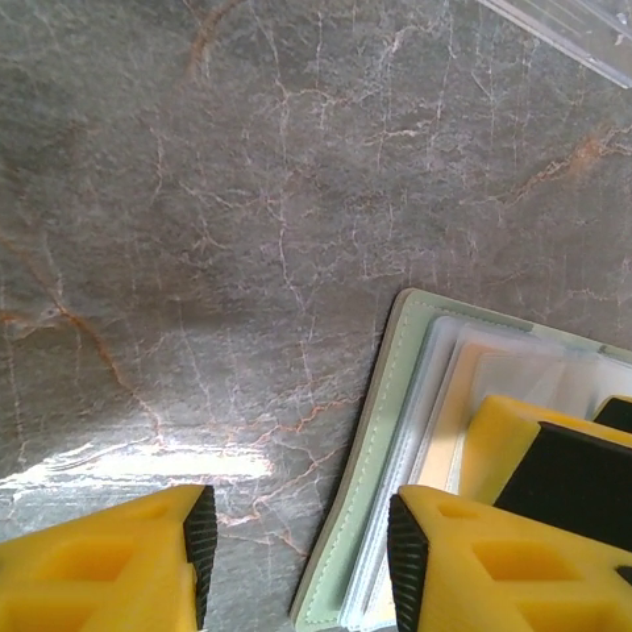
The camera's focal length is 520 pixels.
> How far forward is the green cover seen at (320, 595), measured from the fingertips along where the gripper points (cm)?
3.3
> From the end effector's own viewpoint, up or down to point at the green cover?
down
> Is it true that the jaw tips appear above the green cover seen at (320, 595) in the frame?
yes
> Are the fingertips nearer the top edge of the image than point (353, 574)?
yes
